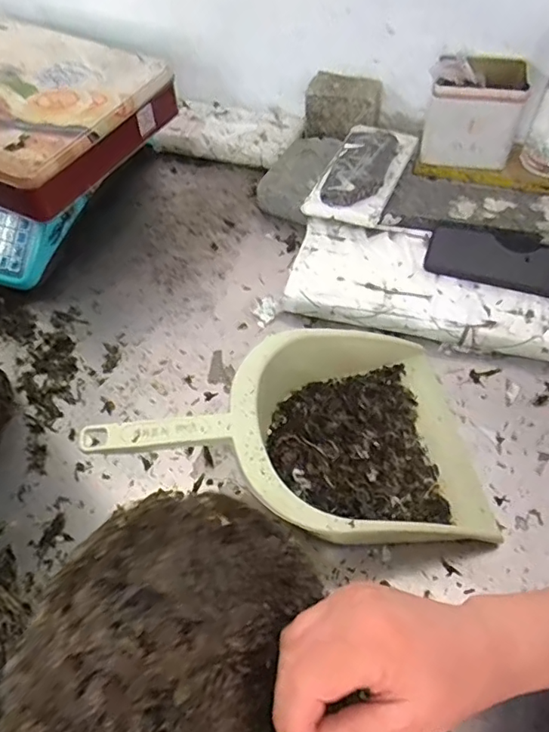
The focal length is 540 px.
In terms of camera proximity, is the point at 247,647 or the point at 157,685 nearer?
the point at 157,685

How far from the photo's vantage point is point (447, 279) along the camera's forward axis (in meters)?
0.656

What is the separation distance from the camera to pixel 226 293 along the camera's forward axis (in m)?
0.693

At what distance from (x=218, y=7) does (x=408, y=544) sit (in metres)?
0.827

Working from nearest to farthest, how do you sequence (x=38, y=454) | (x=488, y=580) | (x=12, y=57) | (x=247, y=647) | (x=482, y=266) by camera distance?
(x=247, y=647), (x=488, y=580), (x=38, y=454), (x=482, y=266), (x=12, y=57)

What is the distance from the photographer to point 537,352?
0.601 meters

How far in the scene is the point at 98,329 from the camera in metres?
0.659

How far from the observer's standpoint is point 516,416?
22.23 inches

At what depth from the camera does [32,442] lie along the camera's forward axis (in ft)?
1.842

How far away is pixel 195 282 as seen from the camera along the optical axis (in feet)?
2.320

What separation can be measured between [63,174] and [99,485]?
0.349 m

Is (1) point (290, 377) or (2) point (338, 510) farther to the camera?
(1) point (290, 377)

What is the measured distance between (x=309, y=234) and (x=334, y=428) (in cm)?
29.6

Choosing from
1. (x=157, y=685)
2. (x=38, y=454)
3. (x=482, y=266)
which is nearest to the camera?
(x=157, y=685)

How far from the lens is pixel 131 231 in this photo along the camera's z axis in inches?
30.48

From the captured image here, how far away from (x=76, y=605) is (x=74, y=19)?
3.286ft

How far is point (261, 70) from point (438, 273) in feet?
1.594

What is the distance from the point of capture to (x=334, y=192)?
0.693m

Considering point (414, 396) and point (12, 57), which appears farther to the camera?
point (12, 57)

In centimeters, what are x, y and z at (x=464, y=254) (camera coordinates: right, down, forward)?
(23.6, -13.8, 67.1)

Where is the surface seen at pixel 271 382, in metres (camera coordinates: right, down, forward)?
(-0.003, 0.018, 0.572)

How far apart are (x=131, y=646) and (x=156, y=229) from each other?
625mm

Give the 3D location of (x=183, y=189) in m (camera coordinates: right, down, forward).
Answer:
(-0.141, -0.274, 0.834)
